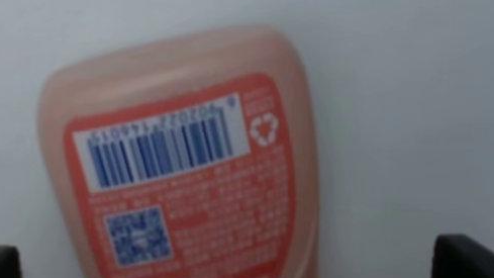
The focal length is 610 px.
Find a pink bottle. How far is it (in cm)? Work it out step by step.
Position in the image: (179, 141)
Endpoints: (68, 228), (316, 187)
Span in pixels = √((316 - 68)² + (228 - 187)²) = 251 px
Actual span ≈ 5.3 cm
Depth = focal length · actual span / span in pixels = 610 · 5.3 / 251 = 12.9 cm
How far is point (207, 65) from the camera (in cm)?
11.9
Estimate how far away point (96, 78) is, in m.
0.122
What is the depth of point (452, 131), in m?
0.155
